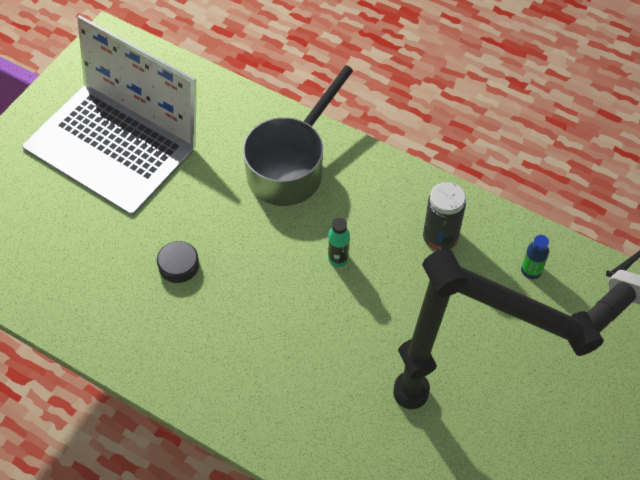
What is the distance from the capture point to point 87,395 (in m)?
2.92

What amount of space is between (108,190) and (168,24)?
1.60 m

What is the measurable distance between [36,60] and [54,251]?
1628 millimetres

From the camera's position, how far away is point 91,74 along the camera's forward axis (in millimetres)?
2332

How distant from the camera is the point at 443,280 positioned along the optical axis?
1576 millimetres

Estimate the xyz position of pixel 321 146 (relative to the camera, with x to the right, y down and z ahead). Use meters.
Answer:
(0.003, -0.198, 2.185)

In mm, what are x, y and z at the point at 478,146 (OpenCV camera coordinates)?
(521, -307, 3384)

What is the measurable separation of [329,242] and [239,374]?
31.9 centimetres

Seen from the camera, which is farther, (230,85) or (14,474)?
(14,474)

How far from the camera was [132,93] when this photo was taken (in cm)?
228.5

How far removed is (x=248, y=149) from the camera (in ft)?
7.29

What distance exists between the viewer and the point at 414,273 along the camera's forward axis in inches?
83.65

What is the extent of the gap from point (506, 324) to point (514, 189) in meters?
1.30

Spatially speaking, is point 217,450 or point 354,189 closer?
point 217,450

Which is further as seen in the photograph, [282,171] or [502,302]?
[282,171]

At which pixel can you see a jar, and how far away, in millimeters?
[444, 216], 2041 millimeters

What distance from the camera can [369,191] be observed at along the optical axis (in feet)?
7.33

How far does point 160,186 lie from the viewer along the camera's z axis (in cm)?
223.7
